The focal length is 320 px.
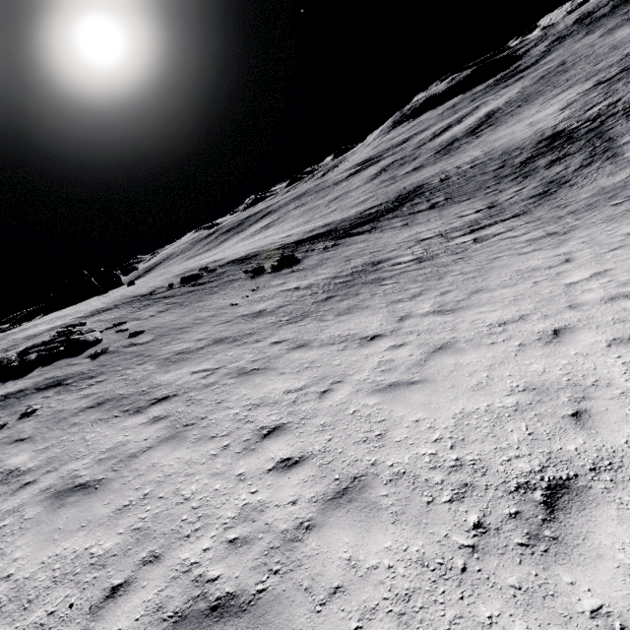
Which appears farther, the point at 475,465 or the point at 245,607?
the point at 475,465

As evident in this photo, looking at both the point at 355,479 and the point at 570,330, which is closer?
the point at 355,479

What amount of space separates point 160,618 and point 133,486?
2572mm

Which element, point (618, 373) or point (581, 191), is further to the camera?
point (581, 191)

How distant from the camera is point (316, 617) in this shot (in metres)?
2.76

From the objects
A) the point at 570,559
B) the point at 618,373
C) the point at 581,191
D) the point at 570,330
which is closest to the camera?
the point at 570,559

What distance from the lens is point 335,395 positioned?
254 inches

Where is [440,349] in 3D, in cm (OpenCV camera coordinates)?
(280, 78, 703)

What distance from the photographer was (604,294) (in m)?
7.19

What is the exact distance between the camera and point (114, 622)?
10.5ft

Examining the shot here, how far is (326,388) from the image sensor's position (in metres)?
6.81

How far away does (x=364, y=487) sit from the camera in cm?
396

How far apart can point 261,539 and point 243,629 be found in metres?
0.86

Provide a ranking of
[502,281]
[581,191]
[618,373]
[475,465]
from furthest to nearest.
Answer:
[581,191] > [502,281] > [618,373] > [475,465]

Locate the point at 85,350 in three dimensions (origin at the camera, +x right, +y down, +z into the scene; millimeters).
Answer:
(-10780, 1685, 14773)

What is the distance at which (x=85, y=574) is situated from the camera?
3.84 metres

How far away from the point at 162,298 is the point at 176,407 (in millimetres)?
17312

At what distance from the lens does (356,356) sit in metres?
7.96

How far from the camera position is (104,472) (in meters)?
5.82

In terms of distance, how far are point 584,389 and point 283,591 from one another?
472 centimetres

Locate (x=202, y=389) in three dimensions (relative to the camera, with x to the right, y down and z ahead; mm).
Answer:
(-2972, 1959, 8305)

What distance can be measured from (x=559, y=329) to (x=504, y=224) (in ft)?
45.4

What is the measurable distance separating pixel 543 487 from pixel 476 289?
802 cm
